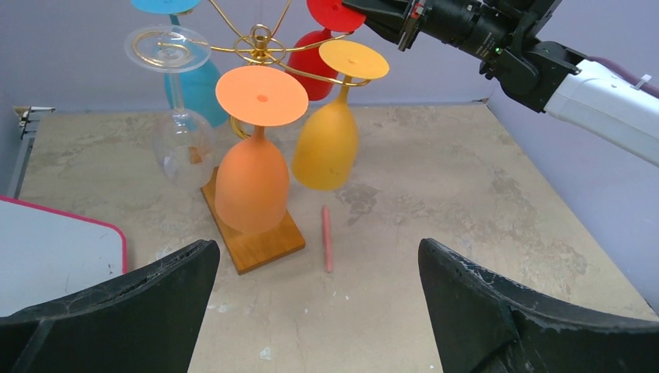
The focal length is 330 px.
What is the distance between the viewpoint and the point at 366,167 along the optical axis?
29.14 inches

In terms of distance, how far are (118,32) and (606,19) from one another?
3.299ft

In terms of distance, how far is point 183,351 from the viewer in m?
0.114

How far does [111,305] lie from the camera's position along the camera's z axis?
7.7cm

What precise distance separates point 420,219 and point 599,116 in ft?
1.241

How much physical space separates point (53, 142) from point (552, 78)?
0.790m

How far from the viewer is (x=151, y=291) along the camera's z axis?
94 mm

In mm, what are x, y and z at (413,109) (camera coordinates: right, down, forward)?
(218, -219, 916)

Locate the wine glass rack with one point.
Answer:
[259,40]

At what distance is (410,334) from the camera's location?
21.04 inches

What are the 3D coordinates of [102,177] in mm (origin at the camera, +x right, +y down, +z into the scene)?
(-407, -22, 582)

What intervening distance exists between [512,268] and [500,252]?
36 millimetres

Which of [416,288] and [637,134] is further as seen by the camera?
[416,288]

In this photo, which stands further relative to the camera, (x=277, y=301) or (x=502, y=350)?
(x=277, y=301)

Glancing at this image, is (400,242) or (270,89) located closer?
(270,89)

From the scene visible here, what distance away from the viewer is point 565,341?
5.6cm

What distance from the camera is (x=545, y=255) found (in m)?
0.701

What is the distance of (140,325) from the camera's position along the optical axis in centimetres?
8.8
